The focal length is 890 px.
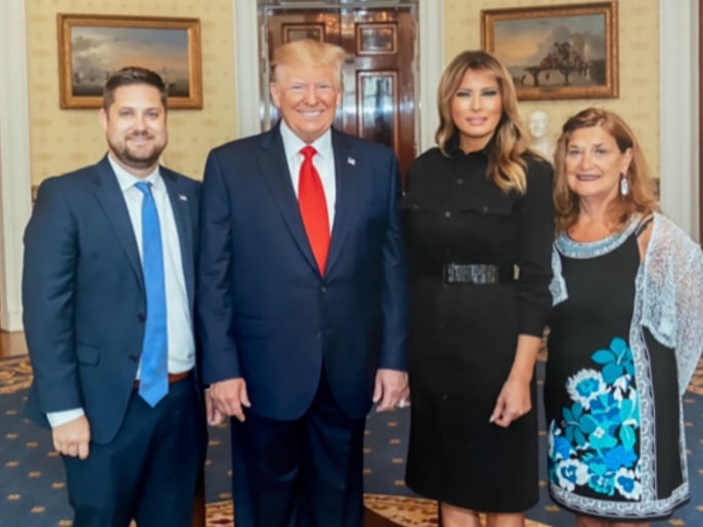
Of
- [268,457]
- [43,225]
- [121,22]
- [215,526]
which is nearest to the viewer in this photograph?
[43,225]

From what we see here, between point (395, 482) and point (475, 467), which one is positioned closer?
point (475, 467)

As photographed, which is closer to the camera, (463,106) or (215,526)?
(463,106)

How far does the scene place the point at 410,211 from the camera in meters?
2.66

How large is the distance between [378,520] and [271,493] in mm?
1016

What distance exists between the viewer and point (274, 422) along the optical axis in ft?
8.79

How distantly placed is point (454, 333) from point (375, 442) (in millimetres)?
2281

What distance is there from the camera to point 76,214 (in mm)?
2320

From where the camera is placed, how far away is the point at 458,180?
2568 mm

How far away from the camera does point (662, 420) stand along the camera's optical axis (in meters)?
2.50

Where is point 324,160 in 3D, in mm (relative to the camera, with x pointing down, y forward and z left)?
(-314, 2709, 83)

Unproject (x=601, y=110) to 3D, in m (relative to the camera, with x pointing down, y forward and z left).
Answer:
(-0.46, 2.64, -0.75)

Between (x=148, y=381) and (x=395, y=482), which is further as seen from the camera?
(x=395, y=482)

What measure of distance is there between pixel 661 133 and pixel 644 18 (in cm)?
102

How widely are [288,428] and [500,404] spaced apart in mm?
644

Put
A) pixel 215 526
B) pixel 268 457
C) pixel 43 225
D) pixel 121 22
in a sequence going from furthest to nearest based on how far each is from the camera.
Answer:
pixel 121 22 > pixel 215 526 > pixel 268 457 > pixel 43 225

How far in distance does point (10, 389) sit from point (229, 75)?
3.64 metres

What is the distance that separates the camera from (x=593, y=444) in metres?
2.52

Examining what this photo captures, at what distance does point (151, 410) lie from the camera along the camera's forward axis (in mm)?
2411

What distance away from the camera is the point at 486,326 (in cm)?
254

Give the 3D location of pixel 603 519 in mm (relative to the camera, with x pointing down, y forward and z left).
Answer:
(735, 2532, -723)

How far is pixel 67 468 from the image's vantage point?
240 centimetres

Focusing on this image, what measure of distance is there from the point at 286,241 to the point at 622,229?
38.4 inches
